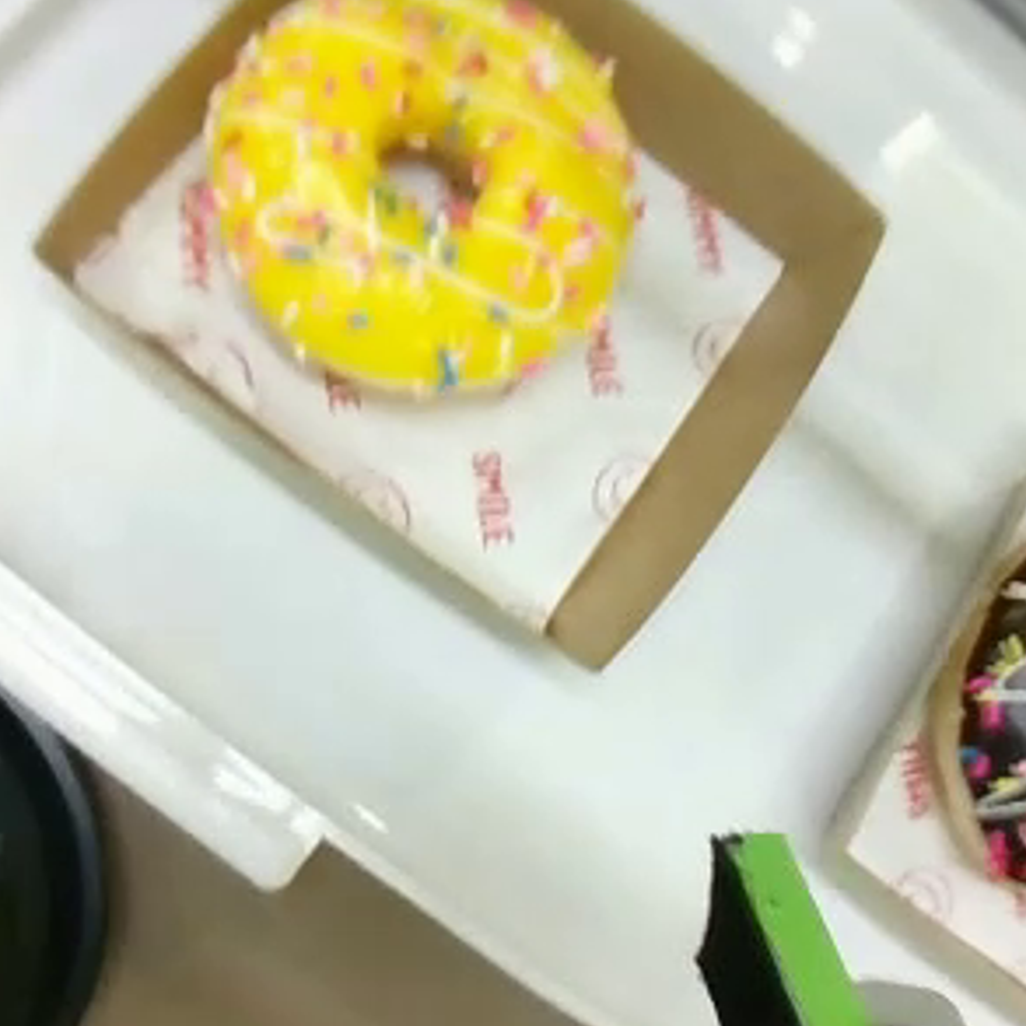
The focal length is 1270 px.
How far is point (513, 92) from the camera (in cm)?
26.2
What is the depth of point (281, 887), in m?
0.26
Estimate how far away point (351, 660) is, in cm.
26.8
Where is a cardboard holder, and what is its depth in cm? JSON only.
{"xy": [698, 124], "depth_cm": 28.9}
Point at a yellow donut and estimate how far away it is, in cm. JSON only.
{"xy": [400, 299], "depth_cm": 24.8}
